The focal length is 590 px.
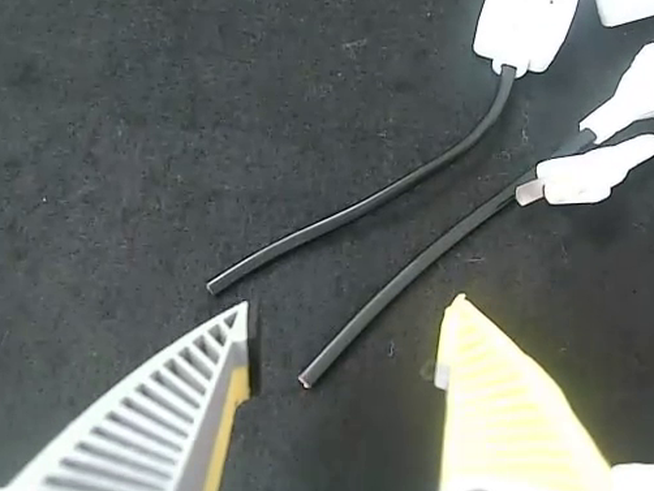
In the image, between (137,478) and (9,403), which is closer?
(137,478)

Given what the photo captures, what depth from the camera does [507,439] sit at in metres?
0.098

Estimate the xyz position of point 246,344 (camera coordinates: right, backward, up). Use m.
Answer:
(-0.015, -0.114, -0.019)

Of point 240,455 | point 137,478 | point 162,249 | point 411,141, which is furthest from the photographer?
point 411,141

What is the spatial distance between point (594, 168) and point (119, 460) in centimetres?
16.0

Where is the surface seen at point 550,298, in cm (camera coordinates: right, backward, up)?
(6.7, -18.5, -1.6)

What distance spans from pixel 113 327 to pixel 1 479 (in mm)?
48

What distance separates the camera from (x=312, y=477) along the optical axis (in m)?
0.162

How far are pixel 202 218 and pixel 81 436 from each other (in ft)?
0.351

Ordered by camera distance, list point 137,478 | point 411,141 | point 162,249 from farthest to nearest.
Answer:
point 411,141, point 162,249, point 137,478

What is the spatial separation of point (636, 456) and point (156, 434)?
0.139 metres

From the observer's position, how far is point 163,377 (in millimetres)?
102

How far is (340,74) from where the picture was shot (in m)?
0.212

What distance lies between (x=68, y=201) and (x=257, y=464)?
0.101m

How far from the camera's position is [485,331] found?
0.420 feet

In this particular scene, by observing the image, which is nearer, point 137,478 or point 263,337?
point 137,478

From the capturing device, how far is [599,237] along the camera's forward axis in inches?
7.64

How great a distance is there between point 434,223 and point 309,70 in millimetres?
72

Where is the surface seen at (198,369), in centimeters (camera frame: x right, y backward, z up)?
(-2.3, -10.6, -2.2)

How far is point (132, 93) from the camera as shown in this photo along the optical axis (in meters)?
0.203

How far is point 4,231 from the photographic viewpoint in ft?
0.596

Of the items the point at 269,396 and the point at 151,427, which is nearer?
the point at 151,427

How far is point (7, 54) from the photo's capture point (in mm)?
206
